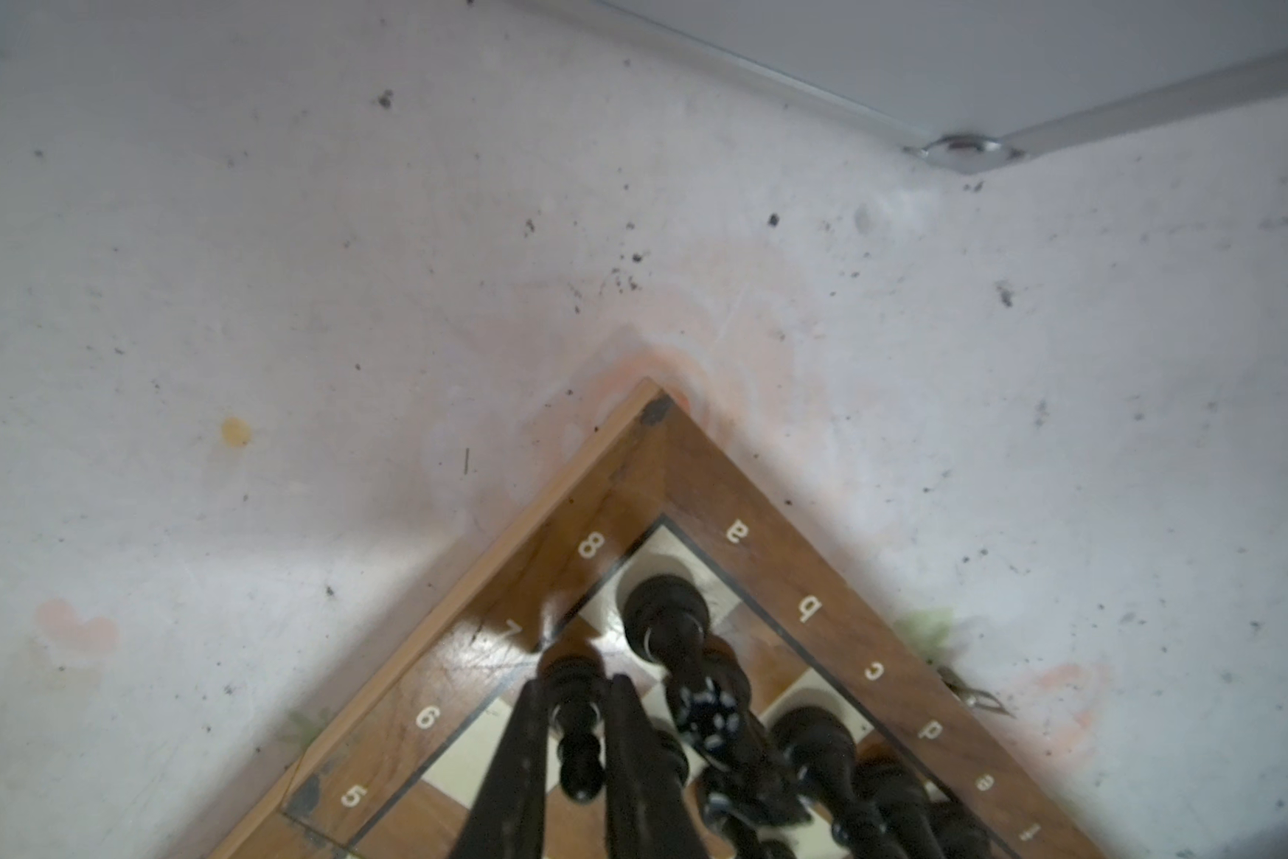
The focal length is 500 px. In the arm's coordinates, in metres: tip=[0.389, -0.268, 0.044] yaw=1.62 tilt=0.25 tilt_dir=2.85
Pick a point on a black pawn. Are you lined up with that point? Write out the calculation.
Black pawn: pixel (579, 735)
Going straight down, the gripper lands at: (575, 712)
Gap right in the image ~ 0.000 m
Gap up in the image ~ -0.002 m
Image right, in the arm's axes = (cos(yaw), sin(yaw)) = (cos(1.62), sin(1.62)) = (-0.049, 0.999)
Image up, in the arm's axes = (-sin(yaw), cos(yaw)) = (-0.999, -0.049)
Move = gap right * image right + gap up * image up = 0.000 * (-0.049, 0.999) + (-0.002) * (-0.999, -0.049) = (0.002, 0.000) m
Target = tip + move = (0.389, -0.268) + (0.002, 0.000) = (0.391, -0.268) m
Length of the move = sqrt(0.002**2 + 0.000**2) = 0.002 m
Lined up (within 0.02 m)? 0.002 < 0.02, so yes
